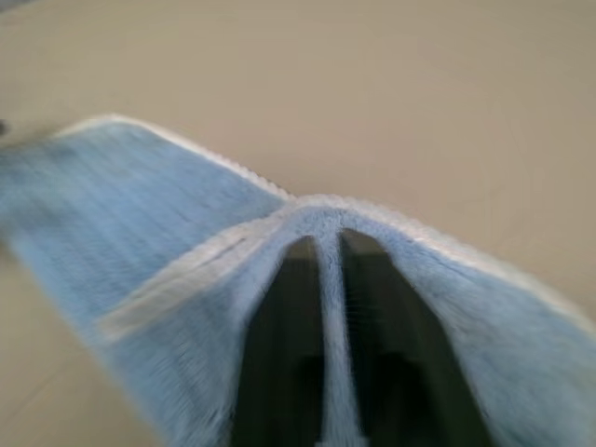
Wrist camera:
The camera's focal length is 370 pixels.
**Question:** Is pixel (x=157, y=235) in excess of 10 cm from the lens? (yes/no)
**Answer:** yes

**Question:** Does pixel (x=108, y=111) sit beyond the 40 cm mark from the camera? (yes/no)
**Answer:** no

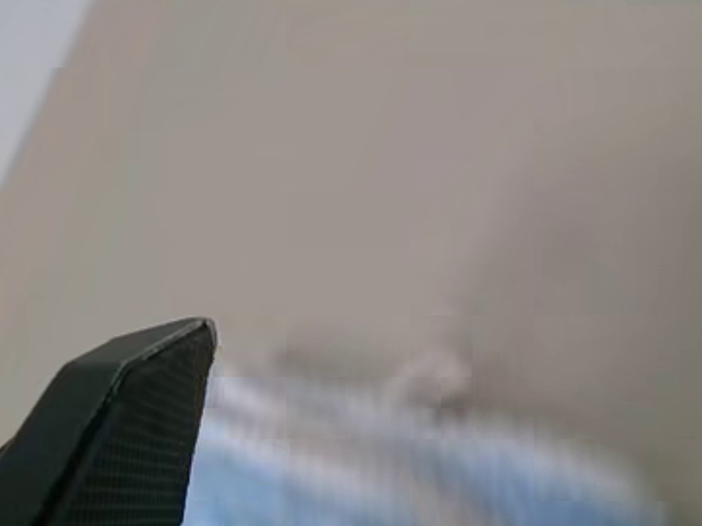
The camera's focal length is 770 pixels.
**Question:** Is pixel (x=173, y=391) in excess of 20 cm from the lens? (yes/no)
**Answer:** no

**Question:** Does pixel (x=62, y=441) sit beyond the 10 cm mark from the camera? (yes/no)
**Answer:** no

